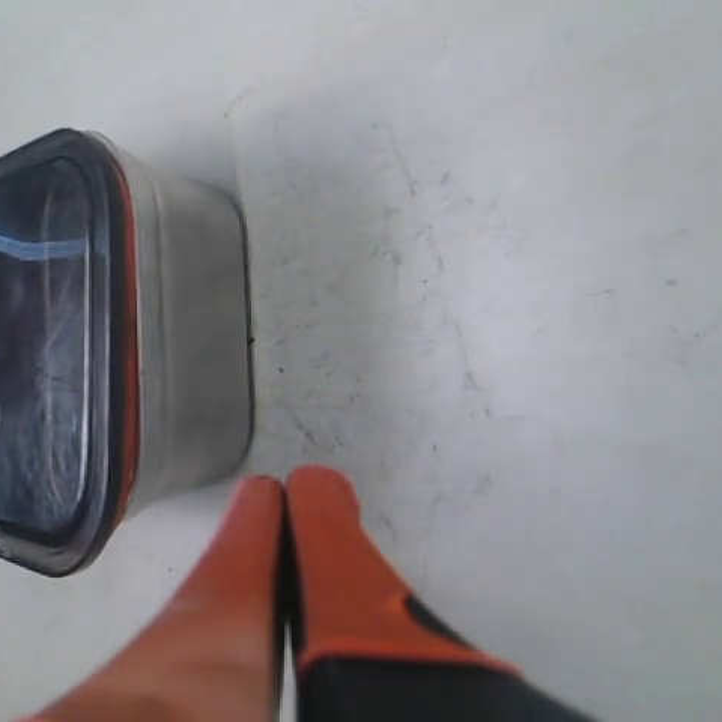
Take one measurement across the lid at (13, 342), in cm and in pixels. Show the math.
Physical span ≈ 14.7 cm
Edge pixels: (5, 555), (22, 148)
Apparent span = sqrt((22 - 5)^2 + (555 - 148)^2) = 407 px
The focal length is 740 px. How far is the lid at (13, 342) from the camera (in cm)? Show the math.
Depth = focal length * physical span / apparent span = 740 * 14.7 / 407 = 26.7 cm
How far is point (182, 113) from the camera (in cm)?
33.2
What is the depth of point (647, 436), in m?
0.189
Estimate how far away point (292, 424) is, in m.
0.279
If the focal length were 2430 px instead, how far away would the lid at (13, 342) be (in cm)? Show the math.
Depth = focal length * physical span / apparent span = 2430 * 14.7 / 407 = 87.8 cm
